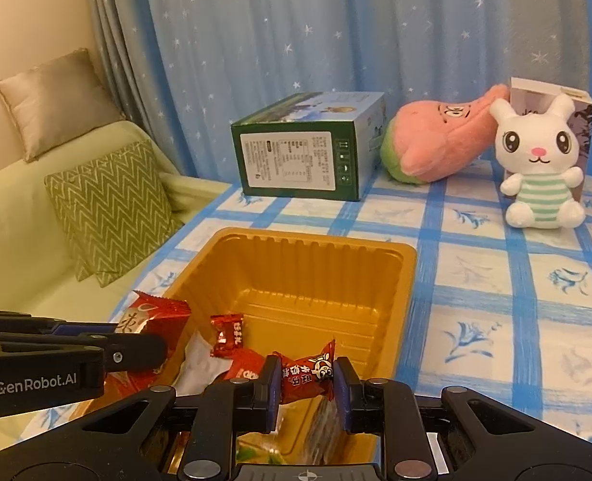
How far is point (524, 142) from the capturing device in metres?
0.391

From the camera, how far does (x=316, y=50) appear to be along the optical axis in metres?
0.806

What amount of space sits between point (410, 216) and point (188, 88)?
1.027 meters

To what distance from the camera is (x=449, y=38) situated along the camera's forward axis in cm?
64.8

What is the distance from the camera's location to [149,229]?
1168mm

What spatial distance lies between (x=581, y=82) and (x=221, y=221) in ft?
2.393

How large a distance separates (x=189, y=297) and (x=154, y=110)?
3.960ft

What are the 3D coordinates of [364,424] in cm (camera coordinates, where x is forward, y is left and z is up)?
(8.9, -1.9, -5.0)

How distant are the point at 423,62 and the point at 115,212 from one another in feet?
3.263

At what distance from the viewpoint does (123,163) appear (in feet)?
3.604

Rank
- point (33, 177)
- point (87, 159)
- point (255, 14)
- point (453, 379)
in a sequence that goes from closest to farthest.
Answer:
1. point (453, 379)
2. point (255, 14)
3. point (33, 177)
4. point (87, 159)

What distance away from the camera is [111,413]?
0.072 m

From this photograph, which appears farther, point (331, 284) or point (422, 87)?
point (422, 87)

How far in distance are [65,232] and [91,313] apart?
0.328 m

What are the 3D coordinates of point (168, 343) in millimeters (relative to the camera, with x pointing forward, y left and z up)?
(187, 72, -56)

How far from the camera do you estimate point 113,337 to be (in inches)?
5.80

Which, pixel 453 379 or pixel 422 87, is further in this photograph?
pixel 422 87

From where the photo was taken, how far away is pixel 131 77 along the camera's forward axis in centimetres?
124.1

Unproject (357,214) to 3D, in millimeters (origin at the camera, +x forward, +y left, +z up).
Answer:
(514, -88, 38)

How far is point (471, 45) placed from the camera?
2.092 feet

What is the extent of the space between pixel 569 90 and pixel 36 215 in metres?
1.423

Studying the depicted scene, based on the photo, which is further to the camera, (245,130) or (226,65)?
(226,65)

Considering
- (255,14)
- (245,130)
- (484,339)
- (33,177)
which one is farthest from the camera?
(33,177)
